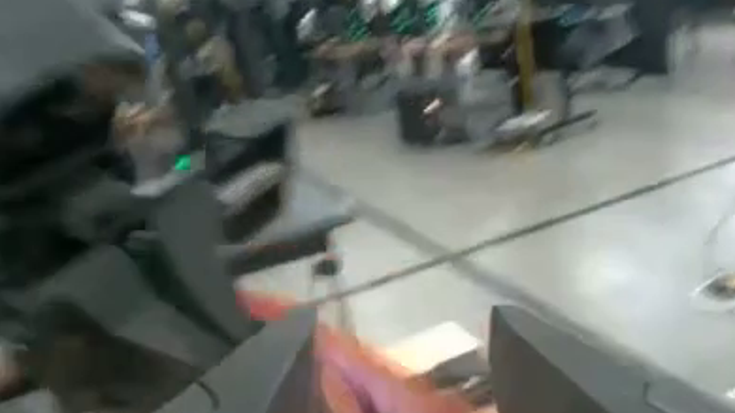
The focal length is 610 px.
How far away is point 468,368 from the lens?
28.28 inches

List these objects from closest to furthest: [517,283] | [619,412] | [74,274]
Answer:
[619,412] → [74,274] → [517,283]

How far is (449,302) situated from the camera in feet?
8.717

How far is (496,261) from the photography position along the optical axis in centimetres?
294.1

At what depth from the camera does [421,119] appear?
498.3 centimetres

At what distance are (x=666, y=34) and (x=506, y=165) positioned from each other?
72.38 inches

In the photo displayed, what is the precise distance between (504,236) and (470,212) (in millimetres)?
429

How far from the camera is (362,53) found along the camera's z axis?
18.696 ft

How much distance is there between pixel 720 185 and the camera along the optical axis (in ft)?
10.726

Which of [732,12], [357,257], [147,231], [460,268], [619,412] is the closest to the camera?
[619,412]

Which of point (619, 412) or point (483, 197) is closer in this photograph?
point (619, 412)

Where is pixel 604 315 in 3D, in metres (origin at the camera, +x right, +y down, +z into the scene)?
(0.908, 0.421, 2.356)

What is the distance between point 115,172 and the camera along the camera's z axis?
19.7 cm

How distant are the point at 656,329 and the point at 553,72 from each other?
9.871 feet

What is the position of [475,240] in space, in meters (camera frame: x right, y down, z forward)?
(0.561, 0.178, 3.193)

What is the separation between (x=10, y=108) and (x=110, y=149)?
0.042 m

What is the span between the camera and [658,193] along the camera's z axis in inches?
132.01

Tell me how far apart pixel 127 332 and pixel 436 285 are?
8.906 ft

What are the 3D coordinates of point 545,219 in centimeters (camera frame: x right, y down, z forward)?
(94.5, 7.2, 327.3)

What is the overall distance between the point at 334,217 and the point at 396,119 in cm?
449.8

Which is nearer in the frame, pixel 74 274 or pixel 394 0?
pixel 74 274

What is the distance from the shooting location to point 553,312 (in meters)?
2.436
